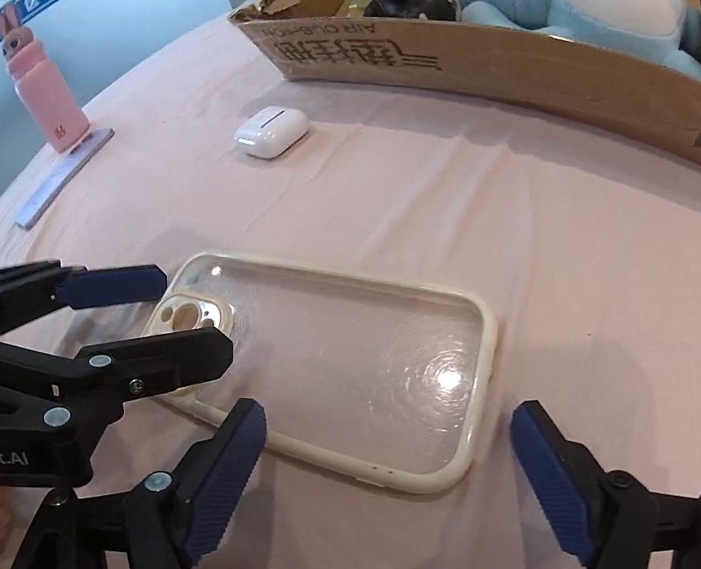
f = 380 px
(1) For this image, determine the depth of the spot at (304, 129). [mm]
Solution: about 235 millimeters
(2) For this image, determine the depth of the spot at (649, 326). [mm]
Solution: about 118 millimeters
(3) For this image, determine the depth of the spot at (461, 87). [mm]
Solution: about 225 millimeters
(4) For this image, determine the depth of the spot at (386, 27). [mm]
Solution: about 191 millimeters
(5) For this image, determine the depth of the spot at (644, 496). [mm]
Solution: about 55 millimeters
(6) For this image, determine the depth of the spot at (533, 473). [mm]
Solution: about 89 millimeters
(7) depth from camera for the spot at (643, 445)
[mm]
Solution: about 95 millimeters
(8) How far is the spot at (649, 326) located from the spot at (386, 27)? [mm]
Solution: about 211 millimeters
